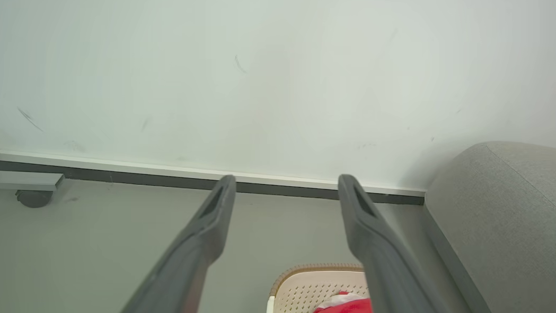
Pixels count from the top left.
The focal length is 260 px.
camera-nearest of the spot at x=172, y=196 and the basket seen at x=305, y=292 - the basket seen at x=305, y=292
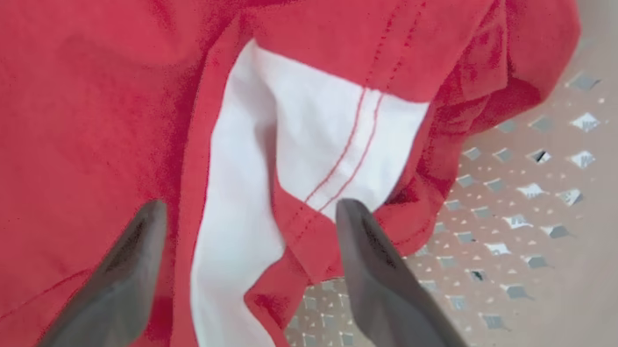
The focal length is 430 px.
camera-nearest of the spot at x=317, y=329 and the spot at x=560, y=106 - the spot at x=560, y=106
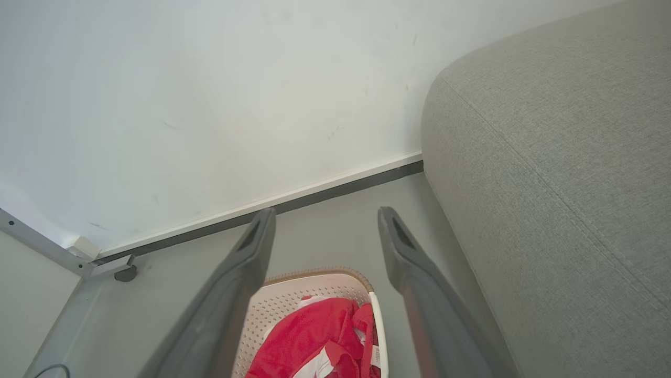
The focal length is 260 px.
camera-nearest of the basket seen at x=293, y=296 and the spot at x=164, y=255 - the basket seen at x=293, y=296
